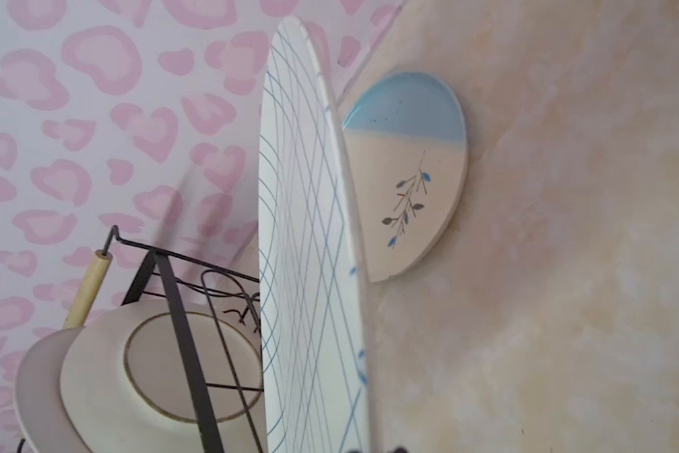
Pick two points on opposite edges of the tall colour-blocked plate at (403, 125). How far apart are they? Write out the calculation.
Real span: about 19.0 cm
Edges: (394, 73), (425, 254)
Apparent span = sqrt((425 - 394)^2 + (254 - 73)^2) = 184 px
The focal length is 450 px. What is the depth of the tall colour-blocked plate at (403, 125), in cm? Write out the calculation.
Distance = focal length * real span / apparent span = 450 * 19.0 / 184 = 46.5 cm
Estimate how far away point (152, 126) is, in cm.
54.0
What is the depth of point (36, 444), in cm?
32.4
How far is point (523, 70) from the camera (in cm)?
38.3
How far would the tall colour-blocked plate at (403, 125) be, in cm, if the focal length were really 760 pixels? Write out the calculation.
Distance = focal length * real span / apparent span = 760 * 19.0 / 184 = 78.5 cm
